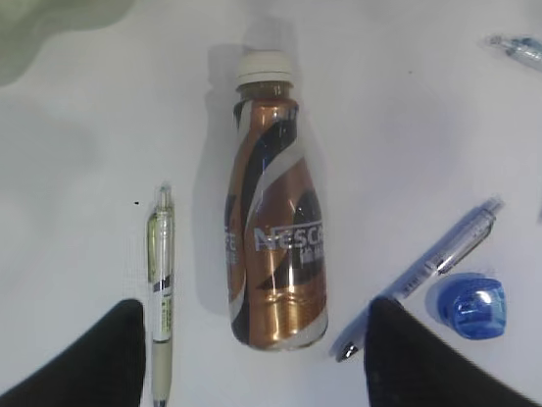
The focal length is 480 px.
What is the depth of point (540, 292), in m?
0.33
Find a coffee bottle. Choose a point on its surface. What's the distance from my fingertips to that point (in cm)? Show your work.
Where the fingertips would meet: pixel (256, 332), depth ≈ 12.0 cm
Coffee bottle: pixel (274, 251), depth ≈ 25.3 cm
Ahead = object depth - fingertip depth = 25.3 - 12.0 = 13.3 cm
Right of the fingertips ≈ 1.2 cm
Down from the fingertips ≈ -0.7 cm
Distance = √(ahead² + right² + down²) = √(13.3² + 1.2² + (-0.7)²) = 13.4 cm
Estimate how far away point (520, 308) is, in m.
0.33
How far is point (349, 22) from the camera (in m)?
0.30
